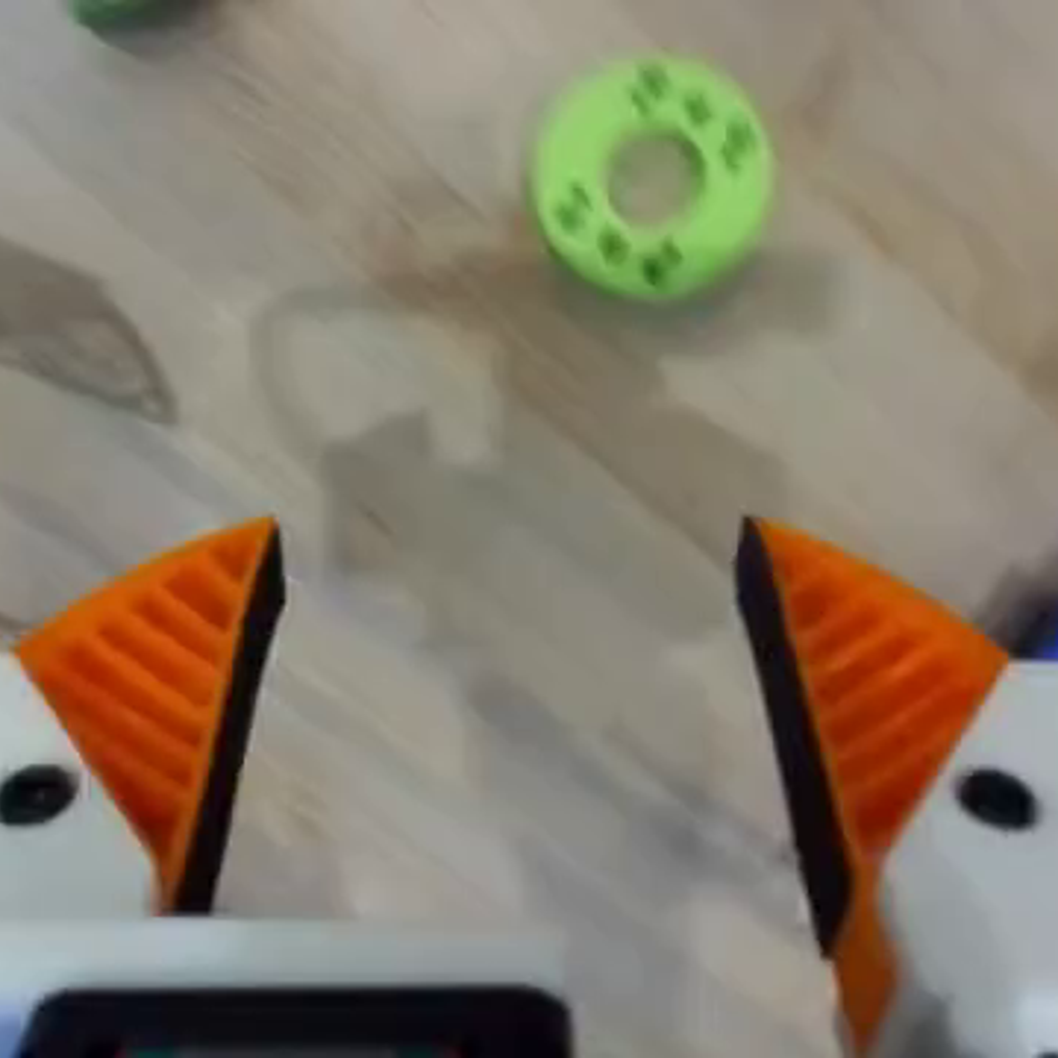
The true width of the green disc at (656,92) is 9 cm.
In this image, the depth of the green disc at (656,92) is roughly 39 cm.
